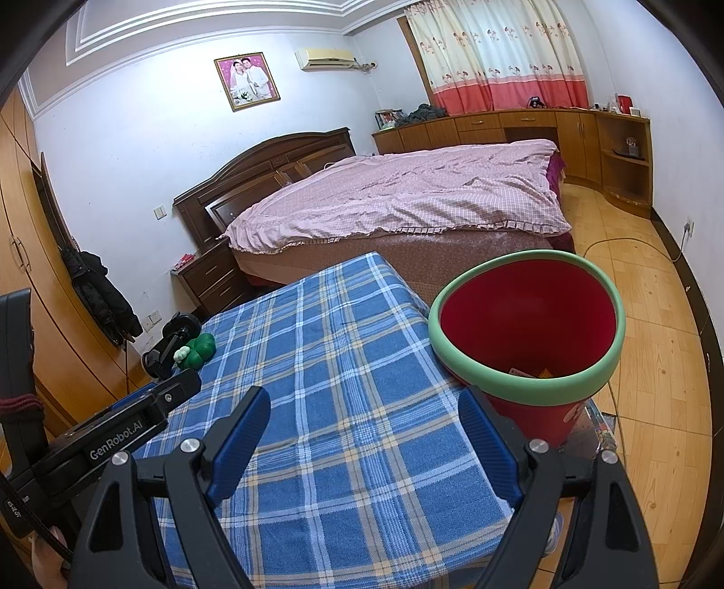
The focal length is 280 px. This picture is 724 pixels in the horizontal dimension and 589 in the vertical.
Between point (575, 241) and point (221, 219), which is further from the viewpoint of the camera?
point (221, 219)

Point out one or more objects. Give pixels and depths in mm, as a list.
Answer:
- bin (528,335): 410 mm

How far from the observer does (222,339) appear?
1.659ft

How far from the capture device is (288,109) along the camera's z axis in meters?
2.19

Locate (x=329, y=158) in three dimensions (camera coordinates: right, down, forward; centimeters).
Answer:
(-35.1, -164.8, 258.4)

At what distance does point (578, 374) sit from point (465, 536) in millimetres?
162

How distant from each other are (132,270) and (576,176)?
3922 mm

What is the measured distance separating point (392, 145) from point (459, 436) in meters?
3.65

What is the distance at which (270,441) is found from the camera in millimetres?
279

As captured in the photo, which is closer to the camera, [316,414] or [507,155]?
[316,414]

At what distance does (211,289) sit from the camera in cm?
174.3

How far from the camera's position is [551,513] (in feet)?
0.15

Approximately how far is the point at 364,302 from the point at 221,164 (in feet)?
7.40

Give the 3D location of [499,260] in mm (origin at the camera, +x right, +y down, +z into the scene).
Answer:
(200, -80, 368)

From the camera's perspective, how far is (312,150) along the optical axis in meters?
2.48

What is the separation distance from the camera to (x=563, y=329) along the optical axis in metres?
0.35

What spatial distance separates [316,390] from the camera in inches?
12.69

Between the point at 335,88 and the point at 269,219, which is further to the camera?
the point at 335,88
